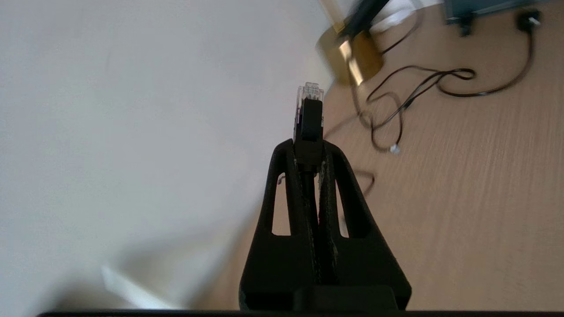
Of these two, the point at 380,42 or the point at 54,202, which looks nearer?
the point at 54,202

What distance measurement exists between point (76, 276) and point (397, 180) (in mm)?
436

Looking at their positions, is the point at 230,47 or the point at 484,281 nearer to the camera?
the point at 484,281

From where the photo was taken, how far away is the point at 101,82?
360mm

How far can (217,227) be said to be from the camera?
484mm

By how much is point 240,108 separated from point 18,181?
0.31 meters

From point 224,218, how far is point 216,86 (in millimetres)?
222

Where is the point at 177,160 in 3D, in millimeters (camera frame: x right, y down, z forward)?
(-158, -4, 432)

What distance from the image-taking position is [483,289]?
0.28 metres

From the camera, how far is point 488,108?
0.41 meters

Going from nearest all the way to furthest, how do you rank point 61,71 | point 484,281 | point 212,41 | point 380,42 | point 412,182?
point 484,281, point 61,71, point 412,182, point 212,41, point 380,42

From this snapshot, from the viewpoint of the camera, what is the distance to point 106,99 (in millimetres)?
364

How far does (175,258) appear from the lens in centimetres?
43.3

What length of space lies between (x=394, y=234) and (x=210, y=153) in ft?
0.98

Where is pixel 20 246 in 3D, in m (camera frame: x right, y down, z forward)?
(-0.284, 0.090, 0.312)

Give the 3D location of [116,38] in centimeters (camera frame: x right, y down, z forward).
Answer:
(-21.5, -16.2, 37.1)

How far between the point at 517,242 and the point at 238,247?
379 mm

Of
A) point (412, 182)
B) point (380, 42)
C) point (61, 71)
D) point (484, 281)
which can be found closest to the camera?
point (484, 281)

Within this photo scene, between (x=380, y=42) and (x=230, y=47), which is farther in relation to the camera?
(x=380, y=42)

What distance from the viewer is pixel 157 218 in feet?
1.36

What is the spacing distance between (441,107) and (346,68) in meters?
0.22

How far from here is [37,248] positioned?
321 millimetres

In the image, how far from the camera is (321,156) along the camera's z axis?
115mm
